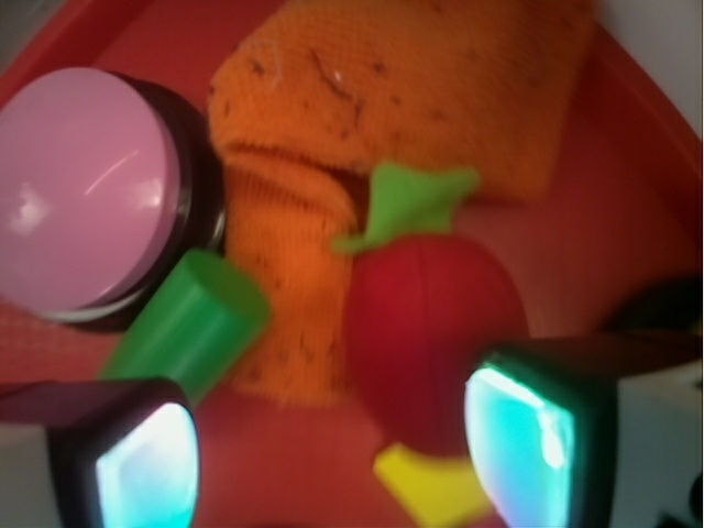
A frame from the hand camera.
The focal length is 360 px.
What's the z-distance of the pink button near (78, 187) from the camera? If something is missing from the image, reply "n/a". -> roughly 9.2 cm
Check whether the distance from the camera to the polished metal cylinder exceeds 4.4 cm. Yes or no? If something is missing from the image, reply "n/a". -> n/a
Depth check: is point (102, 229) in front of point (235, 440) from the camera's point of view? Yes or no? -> yes
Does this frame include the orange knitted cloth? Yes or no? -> yes
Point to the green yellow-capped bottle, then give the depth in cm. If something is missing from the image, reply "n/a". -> n/a
